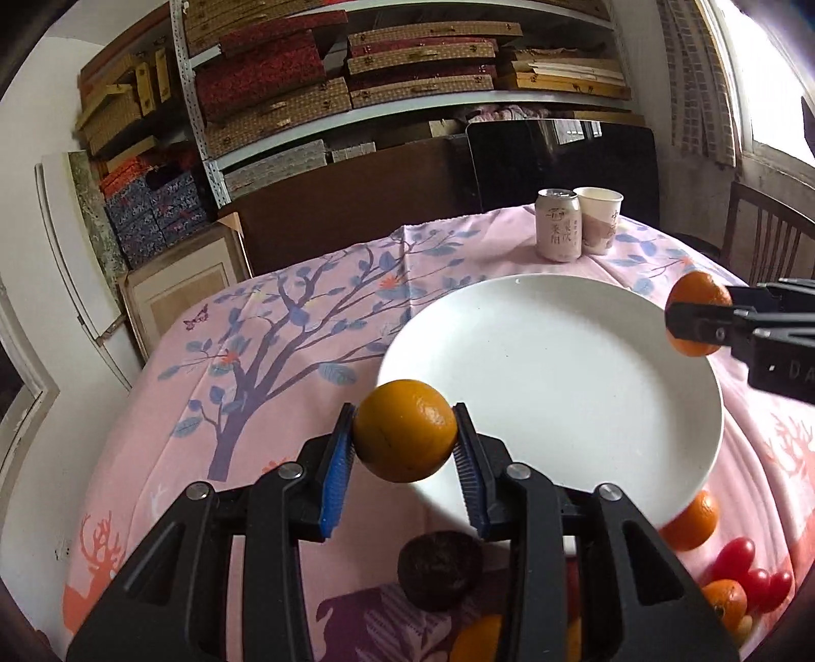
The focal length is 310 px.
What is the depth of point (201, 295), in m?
1.004
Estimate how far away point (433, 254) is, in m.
0.450
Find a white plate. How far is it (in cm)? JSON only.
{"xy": [567, 368], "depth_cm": 22.4}
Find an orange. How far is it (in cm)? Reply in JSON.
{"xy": [406, 428], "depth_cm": 9.5}
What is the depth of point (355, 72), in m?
0.777
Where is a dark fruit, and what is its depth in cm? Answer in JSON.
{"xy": [439, 566], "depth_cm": 12.2}
